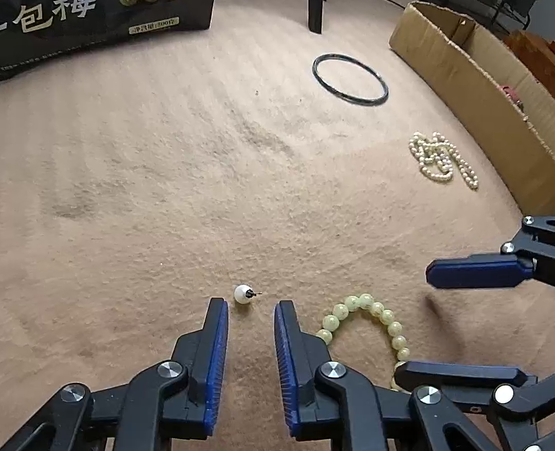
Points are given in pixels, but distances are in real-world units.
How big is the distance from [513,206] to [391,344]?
19.1 cm

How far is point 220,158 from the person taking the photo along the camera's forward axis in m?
0.183

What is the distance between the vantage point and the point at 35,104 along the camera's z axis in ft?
0.578

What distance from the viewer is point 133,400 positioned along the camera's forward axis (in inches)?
2.39

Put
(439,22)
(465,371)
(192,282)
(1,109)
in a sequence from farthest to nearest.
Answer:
(439,22) → (1,109) → (192,282) → (465,371)

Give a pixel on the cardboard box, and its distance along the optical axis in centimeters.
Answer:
[479,74], 21.4 centimeters

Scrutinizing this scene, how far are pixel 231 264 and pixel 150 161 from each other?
0.257 ft

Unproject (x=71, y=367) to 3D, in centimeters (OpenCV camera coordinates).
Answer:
(-9.3, 6.6, 11.2)

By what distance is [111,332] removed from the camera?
125mm

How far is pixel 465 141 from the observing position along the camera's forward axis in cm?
25.1

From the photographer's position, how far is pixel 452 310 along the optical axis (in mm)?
168

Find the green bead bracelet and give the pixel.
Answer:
(370, 316)

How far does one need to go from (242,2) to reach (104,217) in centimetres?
30.3

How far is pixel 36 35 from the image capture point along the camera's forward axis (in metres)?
0.173

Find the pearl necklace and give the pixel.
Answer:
(442, 159)

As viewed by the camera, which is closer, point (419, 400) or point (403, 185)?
point (419, 400)

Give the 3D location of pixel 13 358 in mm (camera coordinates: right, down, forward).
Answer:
(-126, 65, 104)

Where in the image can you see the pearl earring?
(242, 293)

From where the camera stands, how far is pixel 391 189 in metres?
0.199

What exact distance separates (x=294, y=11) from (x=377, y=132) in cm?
20.9

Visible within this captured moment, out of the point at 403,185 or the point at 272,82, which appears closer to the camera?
the point at 403,185
